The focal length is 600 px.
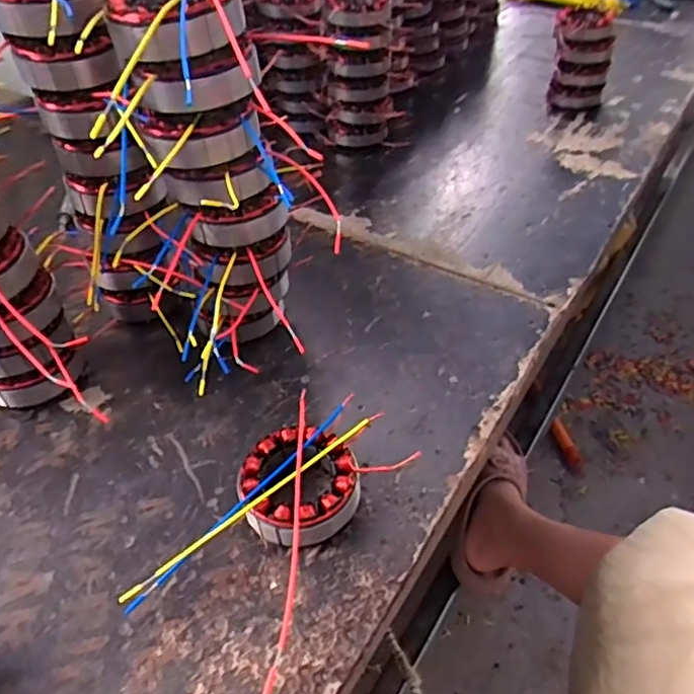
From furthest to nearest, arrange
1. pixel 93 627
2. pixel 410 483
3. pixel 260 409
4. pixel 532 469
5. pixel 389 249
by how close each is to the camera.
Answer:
pixel 532 469, pixel 389 249, pixel 260 409, pixel 410 483, pixel 93 627

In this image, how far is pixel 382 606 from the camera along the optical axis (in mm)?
396

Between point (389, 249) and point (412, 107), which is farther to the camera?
point (412, 107)

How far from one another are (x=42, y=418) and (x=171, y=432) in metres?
0.121

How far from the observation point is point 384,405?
521 millimetres

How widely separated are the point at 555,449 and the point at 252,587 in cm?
81.8

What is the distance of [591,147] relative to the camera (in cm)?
82.8

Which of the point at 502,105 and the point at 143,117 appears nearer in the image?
the point at 143,117

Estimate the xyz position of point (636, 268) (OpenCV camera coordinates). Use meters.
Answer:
(0.628, -0.169, 1.292)

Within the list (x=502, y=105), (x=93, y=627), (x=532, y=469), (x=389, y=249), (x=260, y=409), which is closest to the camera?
(x=93, y=627)

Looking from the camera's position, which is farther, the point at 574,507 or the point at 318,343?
the point at 574,507

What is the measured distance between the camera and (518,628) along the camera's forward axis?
2.973 ft

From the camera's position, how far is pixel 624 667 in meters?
0.549

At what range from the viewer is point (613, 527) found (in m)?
0.995

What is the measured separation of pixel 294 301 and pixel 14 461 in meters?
0.293

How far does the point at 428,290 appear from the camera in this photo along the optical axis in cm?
62.7

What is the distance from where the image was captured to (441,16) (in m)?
1.037

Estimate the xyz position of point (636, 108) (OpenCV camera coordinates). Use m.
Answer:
(0.448, -0.368, 0.922)

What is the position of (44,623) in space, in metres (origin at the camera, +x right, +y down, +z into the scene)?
(-0.203, 0.185, 0.398)

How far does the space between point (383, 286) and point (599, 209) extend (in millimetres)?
301

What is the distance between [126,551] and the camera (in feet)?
1.419

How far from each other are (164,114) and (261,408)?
248 mm

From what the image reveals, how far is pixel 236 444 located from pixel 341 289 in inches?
8.51
